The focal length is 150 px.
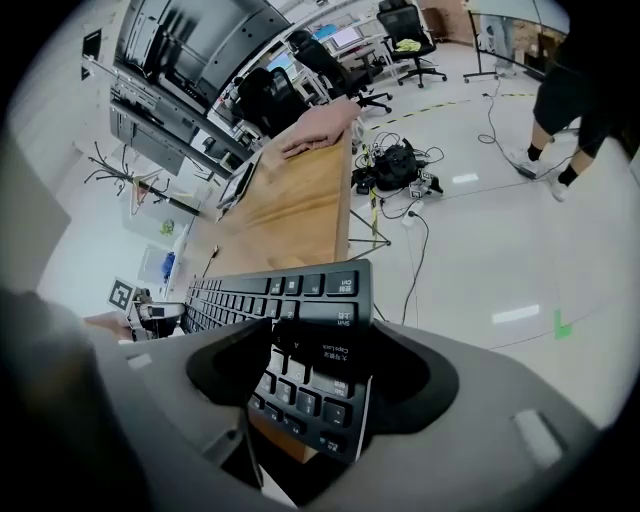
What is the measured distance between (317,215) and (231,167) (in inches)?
96.93

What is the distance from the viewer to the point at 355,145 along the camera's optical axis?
1238mm

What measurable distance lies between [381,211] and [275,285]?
3.089 feet

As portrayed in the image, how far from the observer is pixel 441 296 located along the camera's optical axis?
1.936 feet

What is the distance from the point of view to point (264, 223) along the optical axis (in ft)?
0.74

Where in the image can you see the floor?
(465,220)

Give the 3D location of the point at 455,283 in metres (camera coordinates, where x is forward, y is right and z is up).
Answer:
(0.570, 0.647, -0.154)

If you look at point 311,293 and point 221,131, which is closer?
point 311,293

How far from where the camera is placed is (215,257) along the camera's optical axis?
314 millimetres

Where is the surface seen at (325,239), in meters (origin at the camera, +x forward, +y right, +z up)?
(0.146, 0.005, 0.012)

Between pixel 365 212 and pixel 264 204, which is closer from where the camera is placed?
pixel 264 204

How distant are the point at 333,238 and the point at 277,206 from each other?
0.408 ft

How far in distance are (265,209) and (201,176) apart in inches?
90.60

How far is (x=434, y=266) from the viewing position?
2.136 feet

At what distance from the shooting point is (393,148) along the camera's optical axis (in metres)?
0.88

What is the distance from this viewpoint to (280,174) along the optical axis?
254mm

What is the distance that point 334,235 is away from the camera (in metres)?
0.14

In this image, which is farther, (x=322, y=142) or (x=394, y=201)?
(x=394, y=201)

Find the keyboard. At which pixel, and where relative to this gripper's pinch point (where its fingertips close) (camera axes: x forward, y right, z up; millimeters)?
[291, 299], offset (3, -15, 17)
